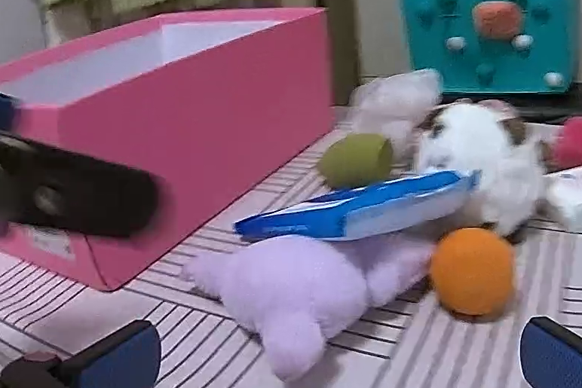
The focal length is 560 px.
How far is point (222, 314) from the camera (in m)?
0.275
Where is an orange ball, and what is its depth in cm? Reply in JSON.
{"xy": [470, 270], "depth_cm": 24.9}
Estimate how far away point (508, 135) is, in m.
0.294
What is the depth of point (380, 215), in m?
0.248
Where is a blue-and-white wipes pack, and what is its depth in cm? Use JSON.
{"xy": [357, 209], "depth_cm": 24.2}
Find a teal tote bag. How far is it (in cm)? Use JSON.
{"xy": [490, 36], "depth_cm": 91.2}
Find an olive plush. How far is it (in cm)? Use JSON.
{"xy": [355, 157], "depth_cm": 37.6}
